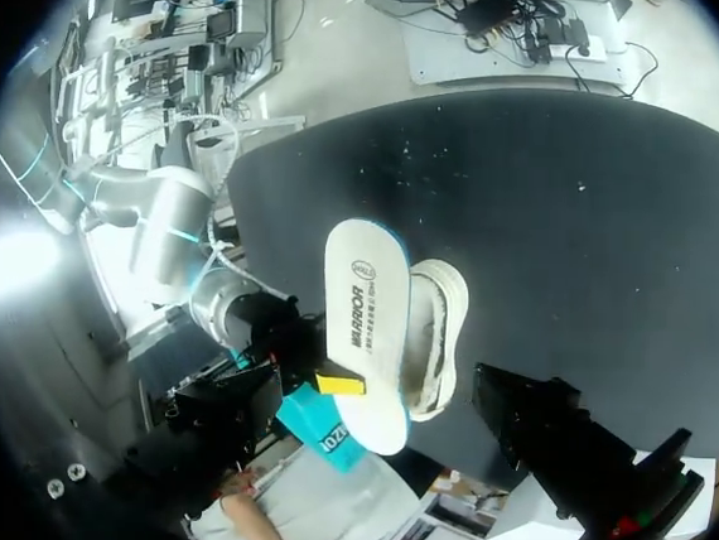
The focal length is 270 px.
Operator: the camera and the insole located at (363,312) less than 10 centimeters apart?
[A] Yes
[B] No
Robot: B
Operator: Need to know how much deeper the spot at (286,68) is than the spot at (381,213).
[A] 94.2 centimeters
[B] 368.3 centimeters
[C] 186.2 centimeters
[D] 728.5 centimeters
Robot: A
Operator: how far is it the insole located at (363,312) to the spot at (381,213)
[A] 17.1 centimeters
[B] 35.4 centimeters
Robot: A
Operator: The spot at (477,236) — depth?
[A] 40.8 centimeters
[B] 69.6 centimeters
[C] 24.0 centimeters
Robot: C
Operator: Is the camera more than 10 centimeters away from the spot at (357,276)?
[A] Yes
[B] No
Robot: A
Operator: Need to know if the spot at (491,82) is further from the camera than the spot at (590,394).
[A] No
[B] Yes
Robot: B
